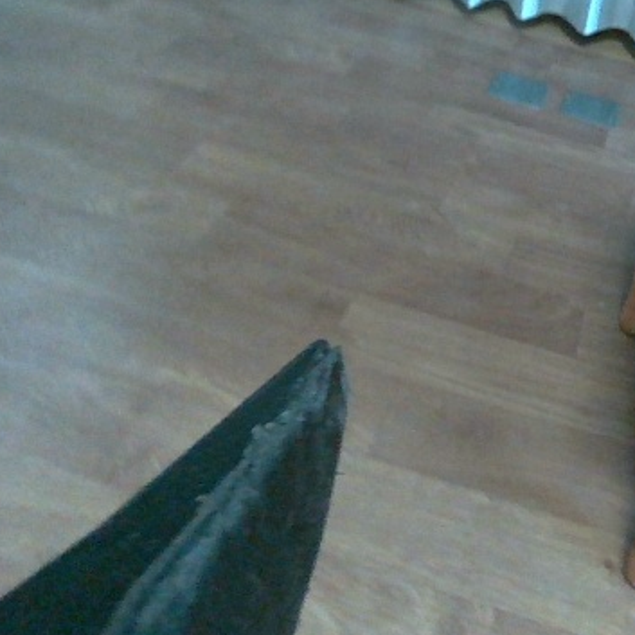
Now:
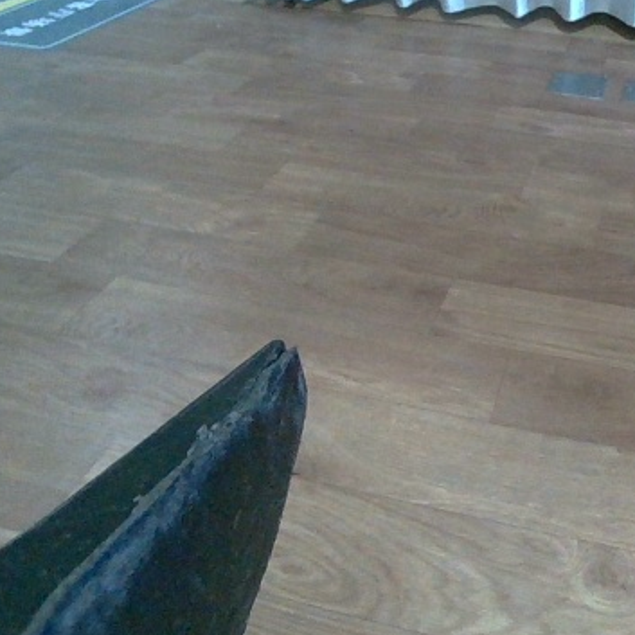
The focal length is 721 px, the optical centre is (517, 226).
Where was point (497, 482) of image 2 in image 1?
[364, 521]
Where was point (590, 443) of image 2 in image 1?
[464, 487]
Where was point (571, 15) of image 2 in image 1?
[523, 12]
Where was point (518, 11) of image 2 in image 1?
[470, 1]
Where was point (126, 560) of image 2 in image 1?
on the gripper
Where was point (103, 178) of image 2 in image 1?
[1, 135]
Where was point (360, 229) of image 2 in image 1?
[269, 226]
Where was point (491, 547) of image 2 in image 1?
[348, 591]
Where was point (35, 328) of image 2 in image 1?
out of view
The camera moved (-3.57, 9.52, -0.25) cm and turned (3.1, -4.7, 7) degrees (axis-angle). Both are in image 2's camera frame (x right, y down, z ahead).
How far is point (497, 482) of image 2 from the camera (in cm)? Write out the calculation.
In image 1: (364, 521)
Lens distortion: small
With the camera's turn undone = (364, 521) rotated by (-3.1, 4.7, -7) degrees = (461, 577)
Parallax in y = 577 - 482 = 95 px
Pixels from centre = 577 - 226 = 351 px
Depth = (focal length · move down - pixels from centre · move ahead) / parallax = (721 · 9.52 - 351 · (-0.25)) / 95 = (6863.92 - (-87.75)) / 95 = 6951.67 / 95 = 73.2 cm
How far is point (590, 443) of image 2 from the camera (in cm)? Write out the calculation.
In image 1: (464, 487)
Lens distortion: small
With the camera's turn undone = (464, 487) rotated by (-3.1, 4.7, -7) degrees = (558, 533)
Parallax in y = 533 - 443 = 90 px
Pixels from centre = 533 - 226 = 307 px
Depth = (focal length · move down - pixels from centre · move ahead) / parallax = (721 · 9.52 - 307 · (-0.25)) / 90 = (6863.92 - (-76.75)) / 90 = 6940.67 / 90 = 77.1 cm
